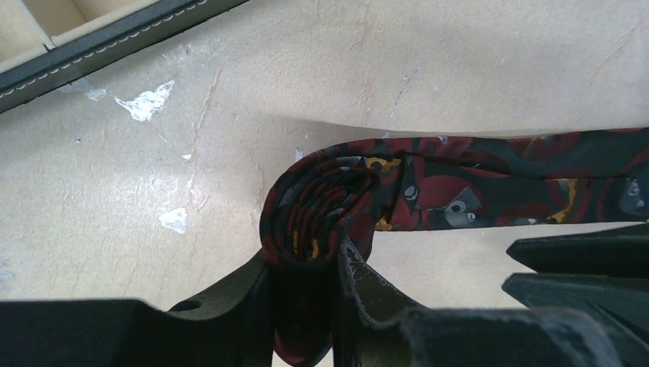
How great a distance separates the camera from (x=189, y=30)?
16.5 cm

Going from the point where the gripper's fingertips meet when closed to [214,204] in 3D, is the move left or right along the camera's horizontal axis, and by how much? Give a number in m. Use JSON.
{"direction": "left", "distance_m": 0.062}

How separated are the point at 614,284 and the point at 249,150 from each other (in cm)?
19.3

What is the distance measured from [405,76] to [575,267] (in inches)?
5.73

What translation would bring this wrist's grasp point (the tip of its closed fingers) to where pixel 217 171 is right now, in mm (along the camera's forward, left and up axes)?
(45, 58, 34)

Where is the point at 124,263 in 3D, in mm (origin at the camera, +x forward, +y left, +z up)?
(203, 128, -48)

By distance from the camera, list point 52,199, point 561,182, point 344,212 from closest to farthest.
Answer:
point 344,212, point 52,199, point 561,182

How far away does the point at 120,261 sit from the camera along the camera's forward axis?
203 mm

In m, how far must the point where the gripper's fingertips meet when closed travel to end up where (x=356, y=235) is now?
0.026

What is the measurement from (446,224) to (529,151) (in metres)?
0.075

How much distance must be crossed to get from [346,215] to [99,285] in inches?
6.61

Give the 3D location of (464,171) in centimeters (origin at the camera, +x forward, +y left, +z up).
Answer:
(21.4, -8.8, 1.0)

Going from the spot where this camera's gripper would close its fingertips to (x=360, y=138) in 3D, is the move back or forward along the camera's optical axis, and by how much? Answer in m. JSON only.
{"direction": "forward", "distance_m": 0.054}

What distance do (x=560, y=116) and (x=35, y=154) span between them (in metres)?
0.320

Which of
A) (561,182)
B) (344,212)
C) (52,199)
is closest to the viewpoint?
(344,212)

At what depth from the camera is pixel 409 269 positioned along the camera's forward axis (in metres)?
0.247

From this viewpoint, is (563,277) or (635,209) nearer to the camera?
(563,277)

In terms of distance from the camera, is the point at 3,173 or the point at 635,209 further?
the point at 635,209

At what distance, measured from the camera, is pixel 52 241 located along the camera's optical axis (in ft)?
0.625

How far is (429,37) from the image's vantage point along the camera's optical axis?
0.188m

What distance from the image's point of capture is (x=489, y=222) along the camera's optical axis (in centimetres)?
23.0

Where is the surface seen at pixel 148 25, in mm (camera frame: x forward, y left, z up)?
(123, 68, 61)

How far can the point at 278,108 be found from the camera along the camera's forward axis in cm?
18.7

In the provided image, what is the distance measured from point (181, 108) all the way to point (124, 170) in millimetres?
49

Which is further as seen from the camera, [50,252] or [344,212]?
[50,252]

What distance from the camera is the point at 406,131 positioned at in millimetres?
206

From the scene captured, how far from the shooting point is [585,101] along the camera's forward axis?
0.223 m
